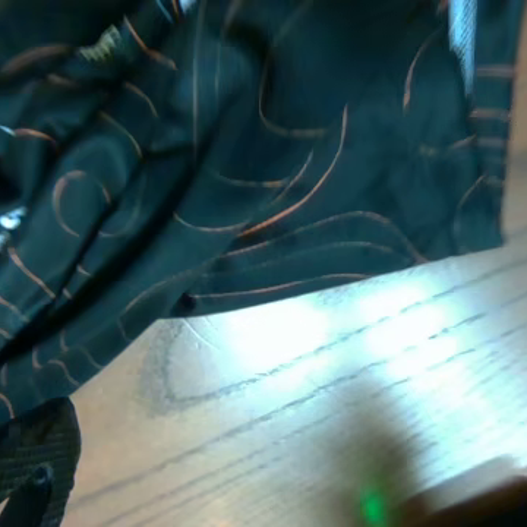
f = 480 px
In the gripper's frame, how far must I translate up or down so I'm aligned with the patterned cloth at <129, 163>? 3.7 centimetres up
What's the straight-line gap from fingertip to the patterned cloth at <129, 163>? roughly 10.5 centimetres
